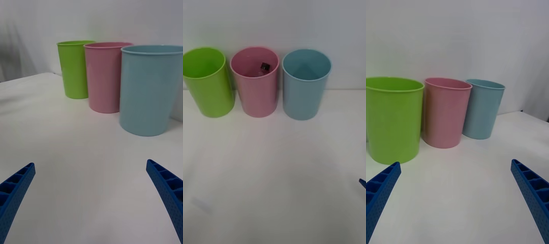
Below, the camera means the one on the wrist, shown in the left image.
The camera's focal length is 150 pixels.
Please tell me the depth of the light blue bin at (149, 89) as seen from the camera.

14.0 inches.

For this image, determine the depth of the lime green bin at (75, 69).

23.5 inches.

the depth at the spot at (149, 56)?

12.4 inches.

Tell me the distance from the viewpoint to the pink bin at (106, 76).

18.7 inches.

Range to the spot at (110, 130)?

18.3 inches.

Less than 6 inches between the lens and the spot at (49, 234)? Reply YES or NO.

NO.

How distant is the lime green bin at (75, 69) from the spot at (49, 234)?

21.0 inches.

